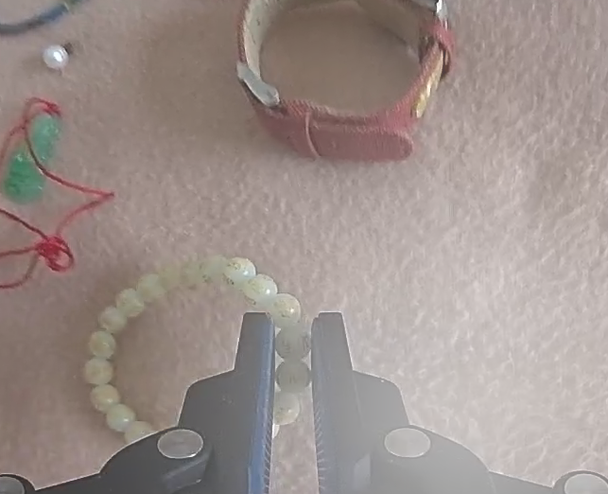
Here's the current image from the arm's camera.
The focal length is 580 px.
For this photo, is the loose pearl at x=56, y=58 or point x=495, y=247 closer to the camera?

Point x=495, y=247.

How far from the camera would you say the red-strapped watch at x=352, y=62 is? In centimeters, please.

16.2 centimeters.

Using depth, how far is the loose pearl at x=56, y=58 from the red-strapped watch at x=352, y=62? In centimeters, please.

10.2 centimeters.

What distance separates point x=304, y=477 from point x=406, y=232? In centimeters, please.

6.7 centimeters.

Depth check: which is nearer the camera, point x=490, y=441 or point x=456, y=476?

Point x=456, y=476.

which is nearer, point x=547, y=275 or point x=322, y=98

Point x=547, y=275.

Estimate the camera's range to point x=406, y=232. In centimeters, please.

14.7 centimeters.

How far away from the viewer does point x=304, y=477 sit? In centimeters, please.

13.6 centimeters.

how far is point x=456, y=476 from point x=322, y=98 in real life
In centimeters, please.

11.7 centimeters.

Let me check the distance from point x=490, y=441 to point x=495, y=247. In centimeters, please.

4.8 centimeters.

